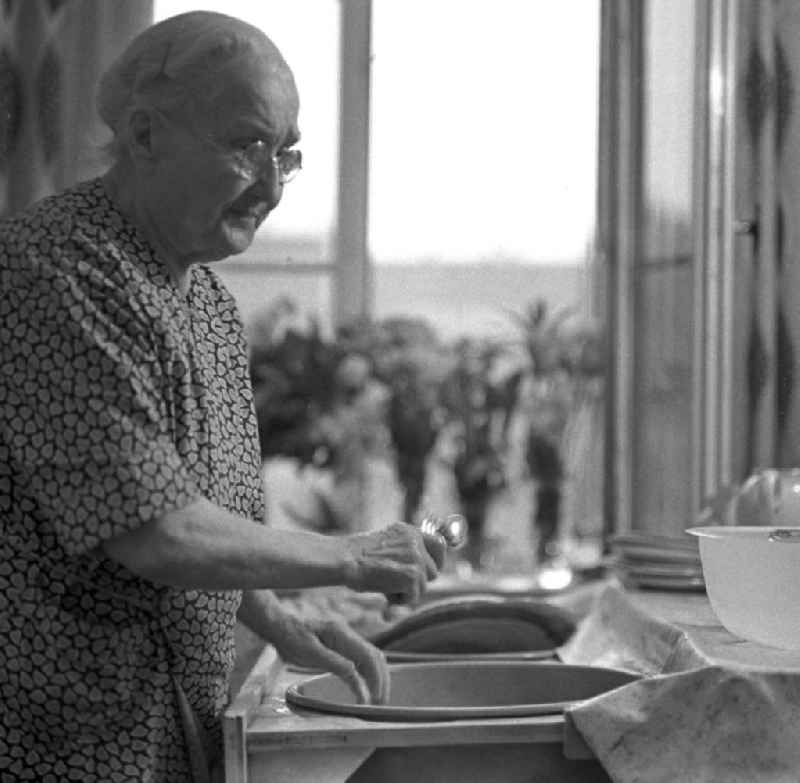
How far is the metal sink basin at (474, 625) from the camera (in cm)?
305.5
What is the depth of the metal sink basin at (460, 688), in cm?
291.0
